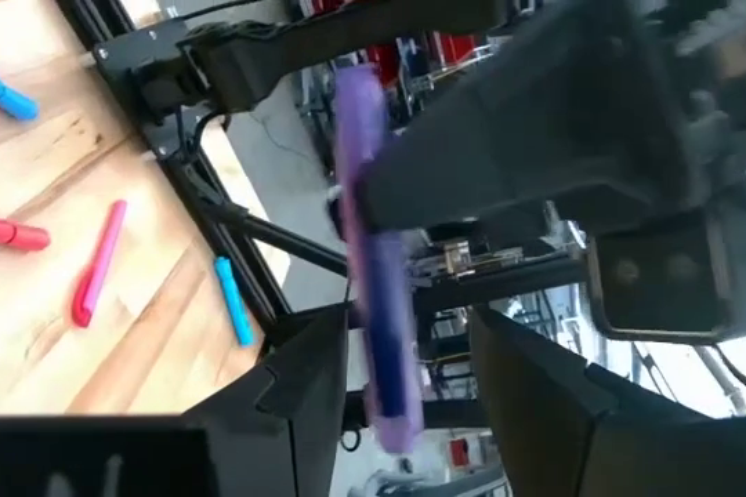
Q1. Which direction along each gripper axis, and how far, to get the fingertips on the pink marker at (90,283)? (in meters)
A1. 0.257 meters left, then 0.102 meters down, then 0.257 meters forward

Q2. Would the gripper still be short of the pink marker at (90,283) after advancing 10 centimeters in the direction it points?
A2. yes

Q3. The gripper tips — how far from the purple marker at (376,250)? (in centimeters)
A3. 2.4 centimeters

